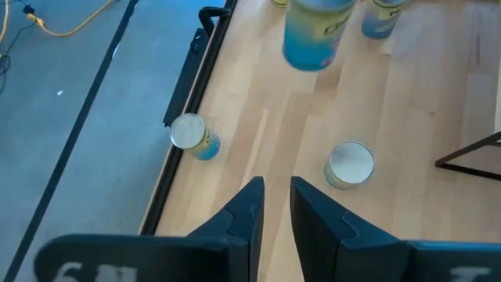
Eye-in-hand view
Question: Turn the picture a quarter turn counterclockwise: would the blue-labelled can at 193,138 be above or below the white-topped can at 348,169?
Answer: below

Question: With the camera turned upside down around its lens axis, which side of the white-topped can at 348,169 would the blue-labelled can at 193,138 be on, left or right?
Answer: right

